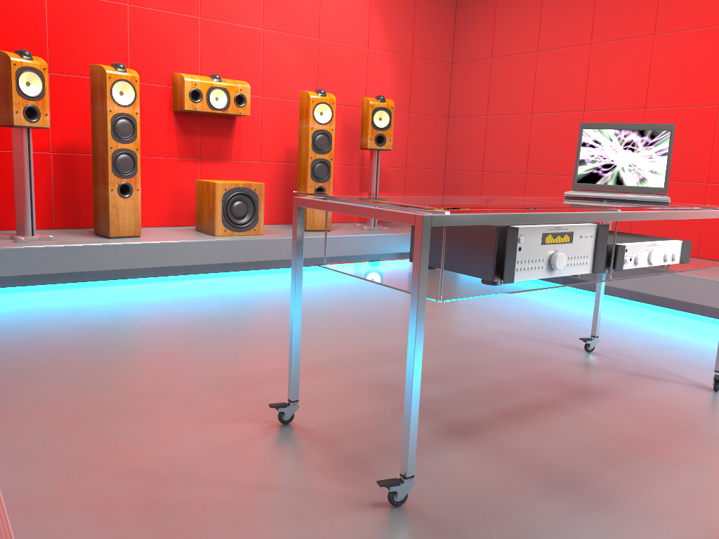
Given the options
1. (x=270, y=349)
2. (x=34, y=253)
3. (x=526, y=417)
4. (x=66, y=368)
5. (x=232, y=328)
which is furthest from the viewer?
(x=34, y=253)

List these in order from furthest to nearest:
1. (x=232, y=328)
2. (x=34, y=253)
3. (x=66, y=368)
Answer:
(x=34, y=253) > (x=232, y=328) > (x=66, y=368)

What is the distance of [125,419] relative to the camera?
6.03 ft

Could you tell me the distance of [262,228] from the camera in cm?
434

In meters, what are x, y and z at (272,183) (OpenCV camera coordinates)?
(-0.70, -0.69, 5.01)

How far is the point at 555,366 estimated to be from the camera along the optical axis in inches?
99.8

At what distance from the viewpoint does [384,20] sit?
538cm

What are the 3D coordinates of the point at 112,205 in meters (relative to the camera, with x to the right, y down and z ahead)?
(-1.50, -0.39, 3.78)

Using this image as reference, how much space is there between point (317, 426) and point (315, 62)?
3.87 metres

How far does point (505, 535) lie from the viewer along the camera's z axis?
53.0 inches

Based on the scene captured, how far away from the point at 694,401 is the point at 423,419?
40.4 inches

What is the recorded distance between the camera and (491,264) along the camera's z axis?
1.58m

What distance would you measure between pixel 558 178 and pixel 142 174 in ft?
10.5

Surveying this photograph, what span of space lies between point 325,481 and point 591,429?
886 mm

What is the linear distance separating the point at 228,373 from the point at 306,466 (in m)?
0.76

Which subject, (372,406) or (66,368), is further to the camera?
(66,368)

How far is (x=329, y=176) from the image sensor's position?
468 cm

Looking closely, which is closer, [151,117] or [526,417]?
[526,417]

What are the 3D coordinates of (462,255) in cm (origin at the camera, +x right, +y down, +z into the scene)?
(28, -4, 167)

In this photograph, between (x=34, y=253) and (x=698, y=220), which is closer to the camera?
(x=34, y=253)

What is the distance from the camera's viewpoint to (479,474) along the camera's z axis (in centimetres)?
161

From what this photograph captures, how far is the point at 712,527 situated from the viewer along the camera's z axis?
1.41m

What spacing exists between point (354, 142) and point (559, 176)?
174 cm
